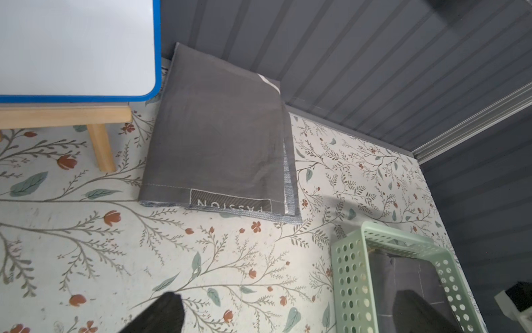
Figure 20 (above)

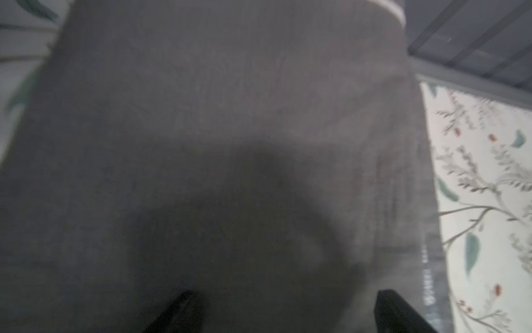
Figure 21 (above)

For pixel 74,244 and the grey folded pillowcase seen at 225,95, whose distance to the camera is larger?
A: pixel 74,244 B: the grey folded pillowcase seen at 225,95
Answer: B
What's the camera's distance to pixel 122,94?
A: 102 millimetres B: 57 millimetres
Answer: A
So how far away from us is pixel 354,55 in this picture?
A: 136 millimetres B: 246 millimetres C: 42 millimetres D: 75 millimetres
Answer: A
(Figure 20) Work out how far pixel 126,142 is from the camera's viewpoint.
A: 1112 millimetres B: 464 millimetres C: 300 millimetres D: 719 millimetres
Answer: C
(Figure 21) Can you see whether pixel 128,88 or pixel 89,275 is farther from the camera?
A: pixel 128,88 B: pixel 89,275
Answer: A
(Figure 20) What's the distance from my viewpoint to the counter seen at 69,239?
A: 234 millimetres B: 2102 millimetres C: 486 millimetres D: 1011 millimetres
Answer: A
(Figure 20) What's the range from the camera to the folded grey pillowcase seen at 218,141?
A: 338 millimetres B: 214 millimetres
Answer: A
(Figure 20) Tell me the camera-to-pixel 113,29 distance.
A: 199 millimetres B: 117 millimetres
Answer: A
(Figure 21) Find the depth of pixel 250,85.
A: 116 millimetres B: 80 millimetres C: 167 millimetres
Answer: A
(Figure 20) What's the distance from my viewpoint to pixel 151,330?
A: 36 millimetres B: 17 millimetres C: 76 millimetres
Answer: C
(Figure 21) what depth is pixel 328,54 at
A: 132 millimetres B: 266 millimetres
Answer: A
